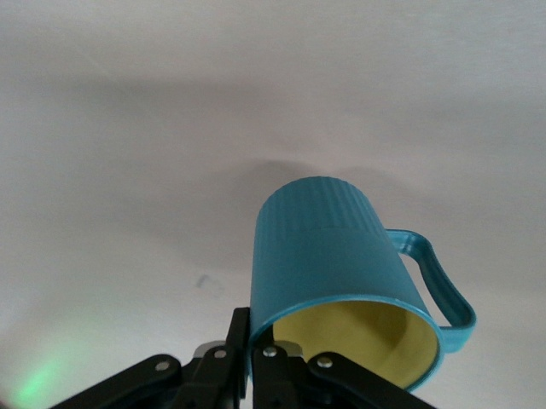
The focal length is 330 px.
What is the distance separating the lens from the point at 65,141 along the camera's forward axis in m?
0.282

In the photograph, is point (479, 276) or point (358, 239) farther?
point (479, 276)

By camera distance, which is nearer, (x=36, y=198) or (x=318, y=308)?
(x=318, y=308)

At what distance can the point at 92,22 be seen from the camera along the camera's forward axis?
0.786 ft

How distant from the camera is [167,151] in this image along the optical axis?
10.67 inches

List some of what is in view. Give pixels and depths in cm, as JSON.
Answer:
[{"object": "teal cup", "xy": [328, 247], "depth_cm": 13.5}]

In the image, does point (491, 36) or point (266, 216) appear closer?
point (266, 216)

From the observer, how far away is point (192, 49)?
0.776ft

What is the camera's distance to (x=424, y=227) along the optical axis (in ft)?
0.881

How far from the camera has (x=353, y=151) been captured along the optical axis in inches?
9.85

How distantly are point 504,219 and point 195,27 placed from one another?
273mm

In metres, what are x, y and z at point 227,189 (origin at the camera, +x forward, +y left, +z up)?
(0.277, 0.040, 0.014)

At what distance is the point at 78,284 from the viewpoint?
0.348 m

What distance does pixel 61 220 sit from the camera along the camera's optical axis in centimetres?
31.7

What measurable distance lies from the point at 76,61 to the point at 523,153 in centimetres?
34.0

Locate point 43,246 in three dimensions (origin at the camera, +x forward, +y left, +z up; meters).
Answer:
(0.334, 0.237, -0.042)

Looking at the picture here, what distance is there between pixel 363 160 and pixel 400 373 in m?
0.152

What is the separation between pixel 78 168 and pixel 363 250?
0.875 feet
